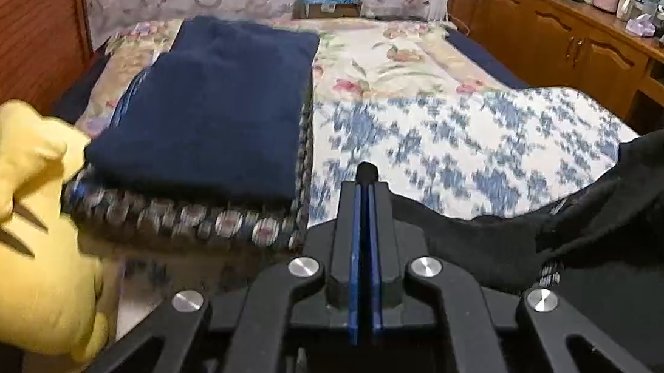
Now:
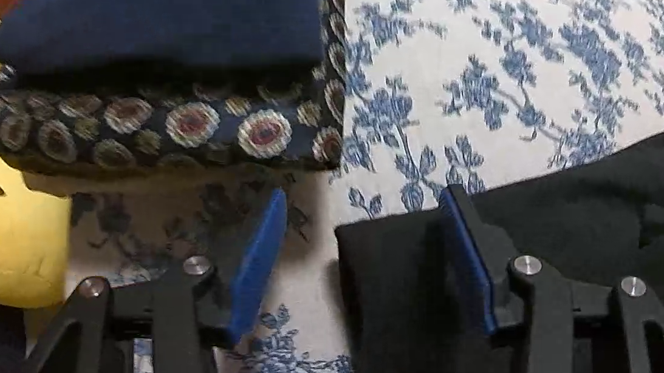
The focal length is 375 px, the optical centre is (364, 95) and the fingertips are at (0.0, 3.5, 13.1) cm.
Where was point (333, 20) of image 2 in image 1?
[304, 174]
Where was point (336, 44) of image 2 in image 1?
[304, 189]
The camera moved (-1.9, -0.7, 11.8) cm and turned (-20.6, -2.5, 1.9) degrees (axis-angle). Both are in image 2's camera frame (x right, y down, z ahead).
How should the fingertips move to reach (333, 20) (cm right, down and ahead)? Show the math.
Same point in image 1: (304, 174)
Lens distortion: too large to triangulate
Depth by eye ≈ 15.5 cm
Right of the camera = (x − centre x) × depth ÷ focal length = (333 − 364) × 15.5 ÷ 375 = -1.3 cm
Down from the camera = (y − centre y) × depth ÷ focal length = (20 − 95) × 15.5 ÷ 375 = -3.1 cm
Offset = (right, down, depth) − fingertips = (-1.3, -3.1, 15.5) − (0.0, 3.5, 13.1) = (-1.3, -6.6, 2.4) cm
If I closed now, would that point be between the fingertips? no
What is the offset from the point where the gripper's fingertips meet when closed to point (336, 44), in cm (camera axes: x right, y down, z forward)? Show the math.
Same point in image 1: (304, 189)
Lens distortion: too large to triangulate
Depth by eye ≈ 14.7 cm
Right of the camera = (x − centre x) × depth ÷ focal length = (336 − 364) × 14.7 ÷ 375 = -1.1 cm
Down from the camera = (y − centre y) × depth ÷ focal length = (44 − 95) × 14.7 ÷ 375 = -2.0 cm
Offset = (right, down, depth) − fingertips = (-1.1, -2.0, 14.7) − (0.0, 3.5, 13.1) = (-1.1, -5.5, 1.6) cm
If I closed now, would that point be between the fingertips? no
